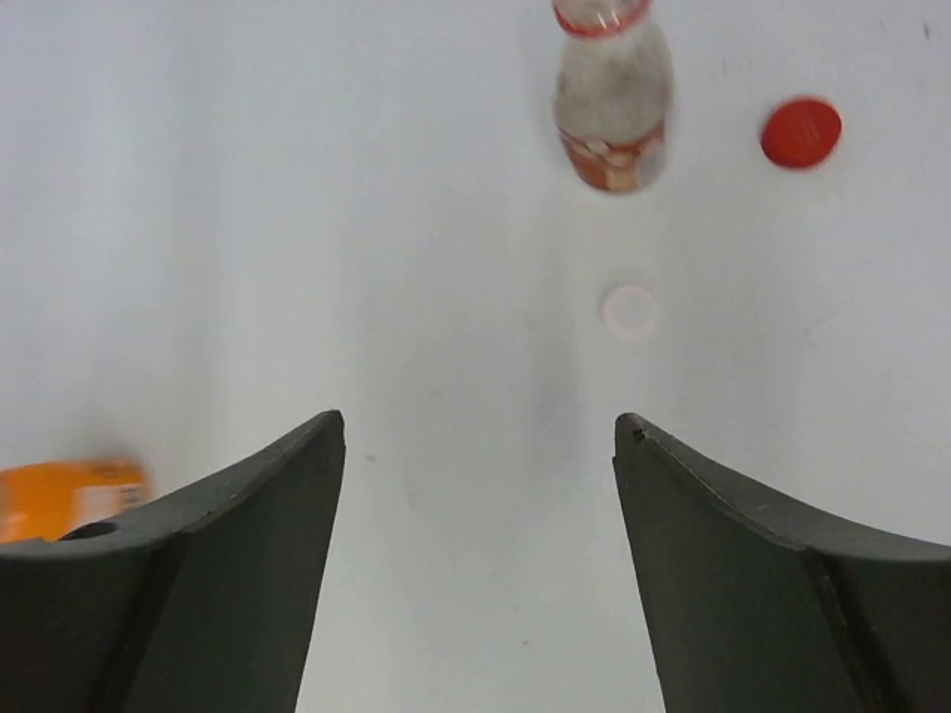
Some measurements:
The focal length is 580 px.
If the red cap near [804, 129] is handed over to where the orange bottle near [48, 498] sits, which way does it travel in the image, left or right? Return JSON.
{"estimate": "left"}
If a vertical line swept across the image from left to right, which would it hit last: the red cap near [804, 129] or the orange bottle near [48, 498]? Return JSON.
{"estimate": "the red cap"}
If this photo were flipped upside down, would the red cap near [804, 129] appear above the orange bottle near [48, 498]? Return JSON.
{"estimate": "no"}
